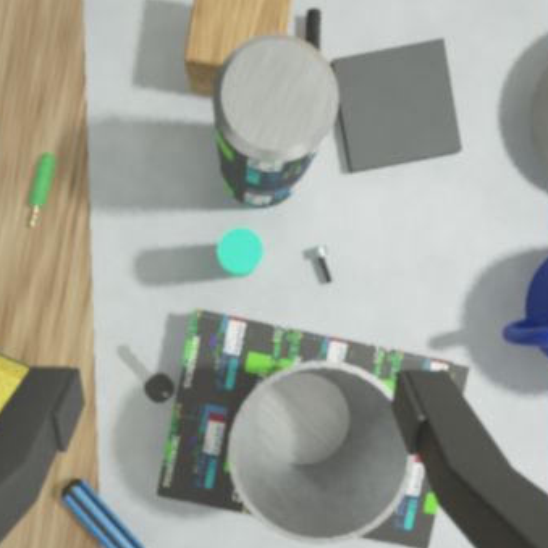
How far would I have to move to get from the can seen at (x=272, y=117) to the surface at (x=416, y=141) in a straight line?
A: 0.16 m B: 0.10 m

A

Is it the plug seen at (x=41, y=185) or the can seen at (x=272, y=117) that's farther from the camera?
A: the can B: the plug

B

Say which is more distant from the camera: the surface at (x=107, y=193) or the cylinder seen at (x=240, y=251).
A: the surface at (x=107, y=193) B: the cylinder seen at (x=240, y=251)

A

